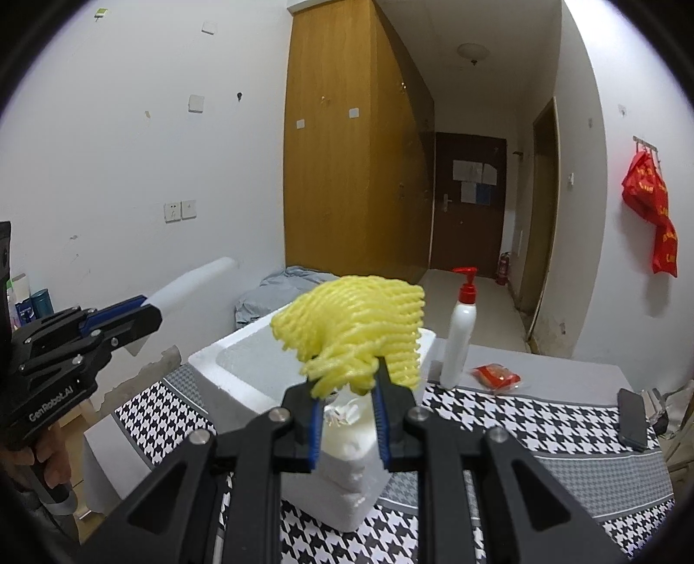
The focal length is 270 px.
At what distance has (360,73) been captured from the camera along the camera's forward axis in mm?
1125

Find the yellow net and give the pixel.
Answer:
(359, 329)

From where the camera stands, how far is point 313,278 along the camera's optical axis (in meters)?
1.602

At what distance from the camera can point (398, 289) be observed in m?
0.140

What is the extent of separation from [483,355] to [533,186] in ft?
8.472

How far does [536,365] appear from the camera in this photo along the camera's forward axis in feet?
1.430

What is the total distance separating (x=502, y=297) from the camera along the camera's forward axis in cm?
280.8

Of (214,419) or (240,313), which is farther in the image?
(240,313)

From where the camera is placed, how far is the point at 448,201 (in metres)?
3.446

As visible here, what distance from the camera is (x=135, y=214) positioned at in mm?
778

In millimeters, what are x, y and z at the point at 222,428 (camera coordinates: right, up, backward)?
(-122, -130, -216)

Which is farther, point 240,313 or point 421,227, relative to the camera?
point 421,227

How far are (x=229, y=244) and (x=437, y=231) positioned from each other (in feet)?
10.267

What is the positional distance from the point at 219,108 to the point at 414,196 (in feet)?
6.244

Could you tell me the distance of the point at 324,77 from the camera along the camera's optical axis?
1.214m

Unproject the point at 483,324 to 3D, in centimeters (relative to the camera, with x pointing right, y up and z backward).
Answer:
(125.1, -26.7, -221.7)

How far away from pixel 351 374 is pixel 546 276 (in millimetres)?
2228

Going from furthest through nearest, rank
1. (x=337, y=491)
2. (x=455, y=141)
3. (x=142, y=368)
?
(x=455, y=141) > (x=142, y=368) > (x=337, y=491)
